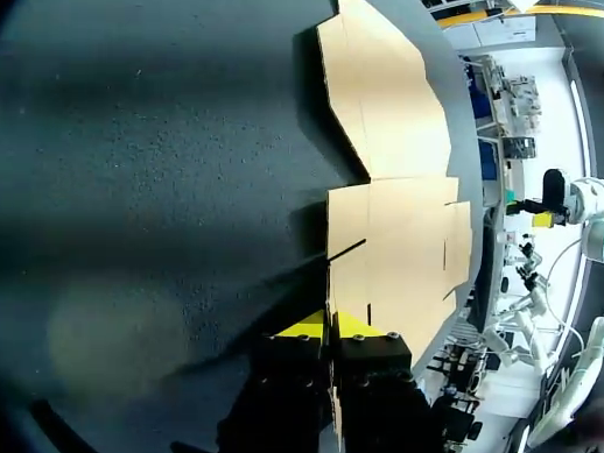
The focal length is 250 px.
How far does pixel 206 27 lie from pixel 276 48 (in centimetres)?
4.1

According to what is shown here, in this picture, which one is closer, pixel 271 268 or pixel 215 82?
pixel 215 82

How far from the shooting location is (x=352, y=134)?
0.14 meters

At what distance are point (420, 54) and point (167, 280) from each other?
36.4 centimetres

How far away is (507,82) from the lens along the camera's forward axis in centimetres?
271.3

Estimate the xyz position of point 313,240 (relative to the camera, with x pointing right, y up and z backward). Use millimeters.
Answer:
(6, -7, -128)

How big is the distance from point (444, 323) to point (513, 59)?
516.4cm

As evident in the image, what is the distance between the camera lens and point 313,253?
12.8 cm

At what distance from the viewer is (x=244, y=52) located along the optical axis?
0.308 ft

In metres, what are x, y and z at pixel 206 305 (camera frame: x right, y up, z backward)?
(-0.039, -0.032, -0.091)

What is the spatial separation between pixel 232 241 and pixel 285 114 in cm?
6.6

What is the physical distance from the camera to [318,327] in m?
0.09

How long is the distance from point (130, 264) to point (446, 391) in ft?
19.38

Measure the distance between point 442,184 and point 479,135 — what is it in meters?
4.32

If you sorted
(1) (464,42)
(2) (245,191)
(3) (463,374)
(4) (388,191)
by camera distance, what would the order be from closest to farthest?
(2) (245,191)
(4) (388,191)
(1) (464,42)
(3) (463,374)

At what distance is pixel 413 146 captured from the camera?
0.21 meters

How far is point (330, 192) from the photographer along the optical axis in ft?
0.44

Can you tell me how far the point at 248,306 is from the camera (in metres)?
0.10

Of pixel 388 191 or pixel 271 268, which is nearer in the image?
pixel 271 268

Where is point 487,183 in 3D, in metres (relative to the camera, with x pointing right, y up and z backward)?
(3.238, 0.762, -3.380)

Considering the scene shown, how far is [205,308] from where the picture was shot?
0.297 feet

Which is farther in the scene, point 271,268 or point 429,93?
point 429,93

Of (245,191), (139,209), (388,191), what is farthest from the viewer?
(388,191)
